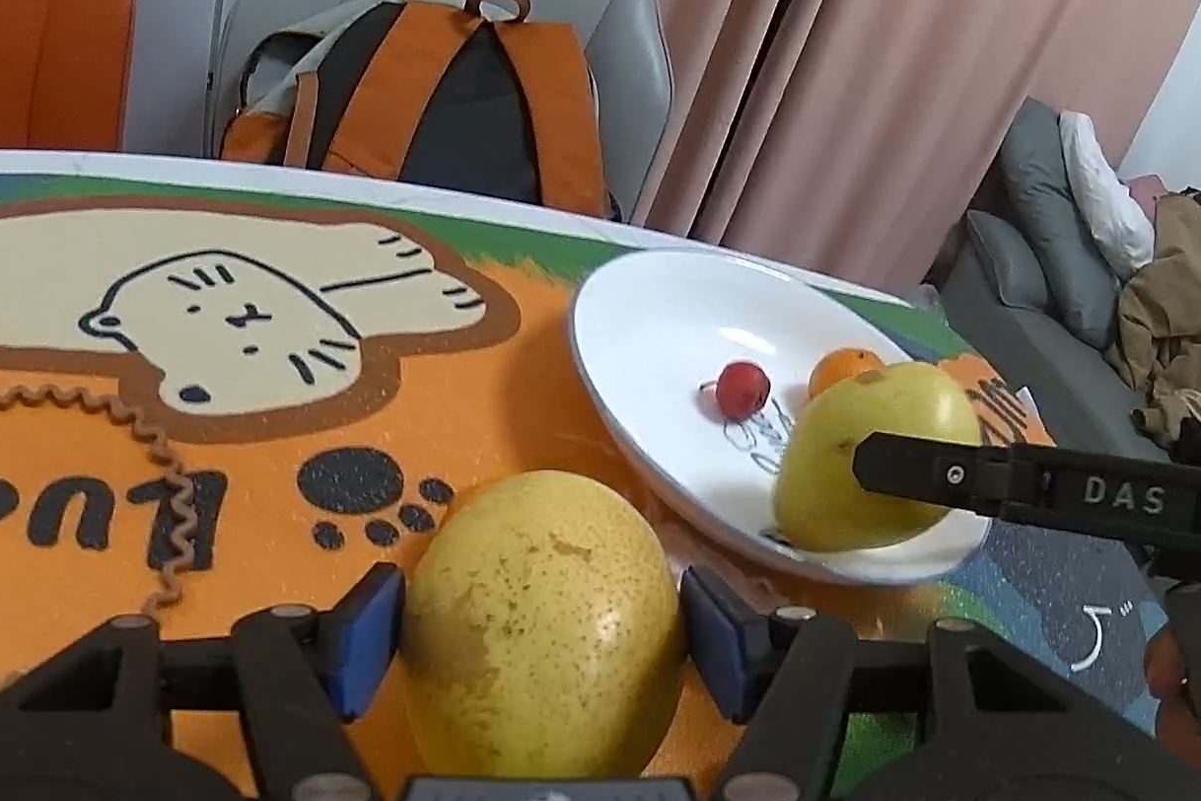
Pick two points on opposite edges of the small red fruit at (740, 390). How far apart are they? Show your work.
Real size: about 2.7 cm
Endpoints: (720, 411), (761, 369)
Size in pixels = sqrt((761 - 720)^2 + (411 - 369)^2) = 59 px
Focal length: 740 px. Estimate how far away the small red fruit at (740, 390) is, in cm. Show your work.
Depth = focal length * real size / size in pixels = 740 * 2.7 / 59 = 33.9 cm
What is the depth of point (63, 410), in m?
0.231
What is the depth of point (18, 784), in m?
0.049
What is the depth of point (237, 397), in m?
0.264
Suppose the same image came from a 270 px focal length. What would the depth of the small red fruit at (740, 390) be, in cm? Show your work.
Depth = focal length * real size / size in pixels = 270 * 2.7 / 59 = 12.4 cm
